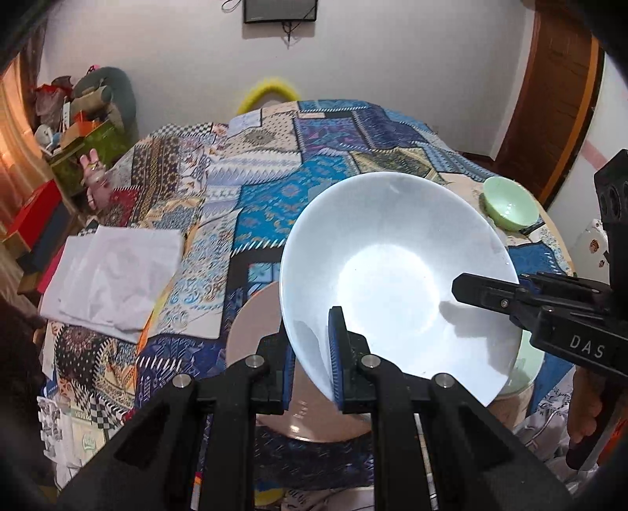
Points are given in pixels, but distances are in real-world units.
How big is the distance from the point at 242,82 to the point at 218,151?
84.2 centimetres

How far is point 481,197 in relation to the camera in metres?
0.424

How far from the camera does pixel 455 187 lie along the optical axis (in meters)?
0.448

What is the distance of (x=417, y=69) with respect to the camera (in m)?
1.183

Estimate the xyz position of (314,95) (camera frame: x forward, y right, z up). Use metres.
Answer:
(1.291, -0.005, 0.999)

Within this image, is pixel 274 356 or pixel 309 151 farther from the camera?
pixel 309 151

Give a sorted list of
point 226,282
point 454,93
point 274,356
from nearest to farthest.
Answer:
point 274,356
point 226,282
point 454,93

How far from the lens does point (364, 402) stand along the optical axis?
63 millimetres

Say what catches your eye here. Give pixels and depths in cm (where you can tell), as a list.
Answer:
- folded white cloth [114, 275]: 41.9 cm
- white bowl [392, 275]: 15.5 cm
- pink plate [251, 337]: 18.4 cm
- dark screen [280, 11]

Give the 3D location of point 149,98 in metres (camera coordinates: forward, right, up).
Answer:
(0.995, -1.030, 0.966)

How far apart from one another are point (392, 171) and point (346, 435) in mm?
476

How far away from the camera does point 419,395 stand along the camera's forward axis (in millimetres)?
62

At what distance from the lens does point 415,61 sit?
3.701ft

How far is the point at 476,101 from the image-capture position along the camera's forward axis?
1376 millimetres

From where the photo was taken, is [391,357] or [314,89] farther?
[314,89]

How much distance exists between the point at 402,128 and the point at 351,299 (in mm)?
719

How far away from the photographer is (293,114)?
27.79 inches

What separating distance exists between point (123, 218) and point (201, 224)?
0.392 m
